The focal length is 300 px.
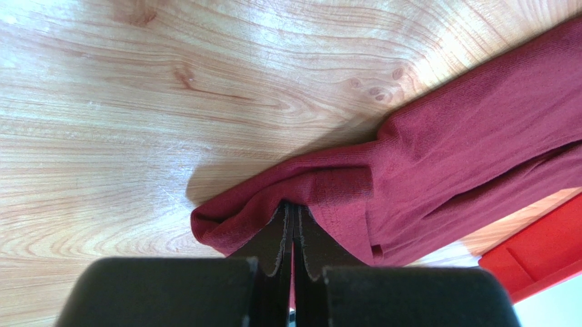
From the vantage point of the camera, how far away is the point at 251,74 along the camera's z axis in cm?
9.3

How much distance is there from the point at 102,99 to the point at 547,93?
0.664 feet

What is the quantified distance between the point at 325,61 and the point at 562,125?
0.190 meters

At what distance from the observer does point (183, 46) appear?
0.080 metres

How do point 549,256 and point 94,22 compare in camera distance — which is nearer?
point 94,22

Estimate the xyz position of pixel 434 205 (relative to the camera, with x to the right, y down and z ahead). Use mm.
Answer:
(105, 29, 221)

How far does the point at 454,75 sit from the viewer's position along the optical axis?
0.418ft

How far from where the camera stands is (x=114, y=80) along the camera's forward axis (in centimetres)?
8.0

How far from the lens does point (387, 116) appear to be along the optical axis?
0.132 metres

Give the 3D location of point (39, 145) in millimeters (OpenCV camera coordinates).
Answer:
(-75, -6, 86)

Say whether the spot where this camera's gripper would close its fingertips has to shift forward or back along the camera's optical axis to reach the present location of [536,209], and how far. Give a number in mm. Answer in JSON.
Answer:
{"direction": "forward", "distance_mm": 225}

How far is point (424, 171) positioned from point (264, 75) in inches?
4.84

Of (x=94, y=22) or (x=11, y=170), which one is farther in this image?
(x=11, y=170)

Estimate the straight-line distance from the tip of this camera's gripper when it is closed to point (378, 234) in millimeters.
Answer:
100

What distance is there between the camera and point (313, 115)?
0.379 ft

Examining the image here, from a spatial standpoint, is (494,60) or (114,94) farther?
(494,60)

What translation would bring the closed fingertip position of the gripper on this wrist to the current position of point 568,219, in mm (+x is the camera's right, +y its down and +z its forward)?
(374, 54, 249)

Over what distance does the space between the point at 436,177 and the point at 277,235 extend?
0.134m

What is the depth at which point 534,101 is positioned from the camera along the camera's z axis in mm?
157

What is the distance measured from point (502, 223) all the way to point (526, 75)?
303 mm

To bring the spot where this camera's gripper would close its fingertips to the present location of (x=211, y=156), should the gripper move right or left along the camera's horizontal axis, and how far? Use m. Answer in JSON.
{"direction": "left", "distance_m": 0.031}

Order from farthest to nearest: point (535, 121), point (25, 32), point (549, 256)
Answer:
point (549, 256) → point (535, 121) → point (25, 32)

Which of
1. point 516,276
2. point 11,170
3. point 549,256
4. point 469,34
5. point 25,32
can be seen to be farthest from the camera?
point 516,276

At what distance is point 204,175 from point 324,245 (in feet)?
0.197

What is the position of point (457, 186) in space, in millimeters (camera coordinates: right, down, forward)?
(116, 14, 209)

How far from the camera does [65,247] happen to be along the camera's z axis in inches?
4.83

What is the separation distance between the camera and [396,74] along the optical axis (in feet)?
0.376
